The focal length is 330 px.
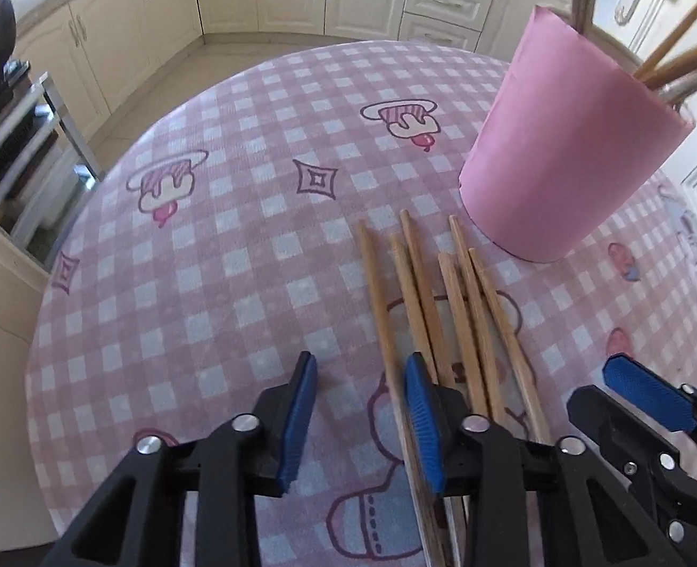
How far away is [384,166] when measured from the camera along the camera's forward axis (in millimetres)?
169

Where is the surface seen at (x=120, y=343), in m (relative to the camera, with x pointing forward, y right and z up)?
(0.121, -0.104, -0.027)

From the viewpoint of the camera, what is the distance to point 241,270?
13.9 centimetres

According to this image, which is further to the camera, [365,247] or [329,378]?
[365,247]

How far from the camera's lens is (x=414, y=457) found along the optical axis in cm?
11.0

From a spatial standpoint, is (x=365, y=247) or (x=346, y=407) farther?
(x=365, y=247)

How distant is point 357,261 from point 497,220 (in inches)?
2.75

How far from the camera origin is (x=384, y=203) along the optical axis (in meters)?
0.16

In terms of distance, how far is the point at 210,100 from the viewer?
0.628ft

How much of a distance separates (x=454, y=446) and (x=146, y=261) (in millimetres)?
151

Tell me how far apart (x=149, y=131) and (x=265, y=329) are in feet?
0.55

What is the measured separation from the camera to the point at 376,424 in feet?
0.38

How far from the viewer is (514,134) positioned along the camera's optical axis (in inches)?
4.28

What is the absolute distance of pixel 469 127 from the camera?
0.624 feet

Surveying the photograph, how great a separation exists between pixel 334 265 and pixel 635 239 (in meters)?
0.21

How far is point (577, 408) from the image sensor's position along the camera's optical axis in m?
0.10

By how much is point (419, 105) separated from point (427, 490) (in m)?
0.22

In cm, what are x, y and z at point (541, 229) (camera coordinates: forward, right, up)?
(13.0, 8.7, 2.4)

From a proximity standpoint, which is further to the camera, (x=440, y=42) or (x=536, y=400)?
(x=440, y=42)

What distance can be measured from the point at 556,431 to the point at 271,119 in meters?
0.23

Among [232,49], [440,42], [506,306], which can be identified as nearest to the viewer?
[506,306]

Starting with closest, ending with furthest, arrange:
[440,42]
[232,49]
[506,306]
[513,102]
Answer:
[513,102] → [506,306] → [440,42] → [232,49]

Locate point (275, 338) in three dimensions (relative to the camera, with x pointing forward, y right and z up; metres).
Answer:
(0.128, -0.029, -0.022)
